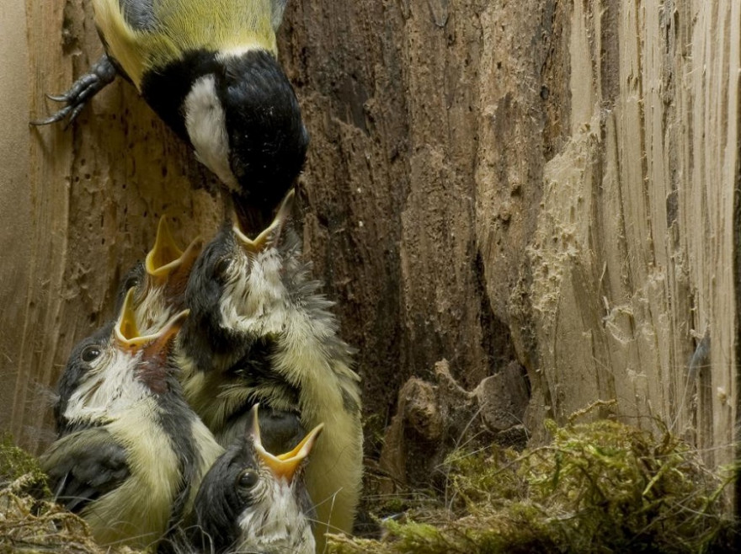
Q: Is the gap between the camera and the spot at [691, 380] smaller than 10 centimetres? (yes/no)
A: No.
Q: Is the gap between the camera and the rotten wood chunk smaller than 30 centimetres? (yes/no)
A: Yes.
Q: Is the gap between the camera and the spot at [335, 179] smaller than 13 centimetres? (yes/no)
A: No.
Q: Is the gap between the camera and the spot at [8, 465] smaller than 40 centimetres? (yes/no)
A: Yes.
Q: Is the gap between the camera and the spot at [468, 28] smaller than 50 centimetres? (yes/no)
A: Yes.
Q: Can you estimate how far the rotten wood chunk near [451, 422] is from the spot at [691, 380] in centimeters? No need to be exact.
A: 6 centimetres.
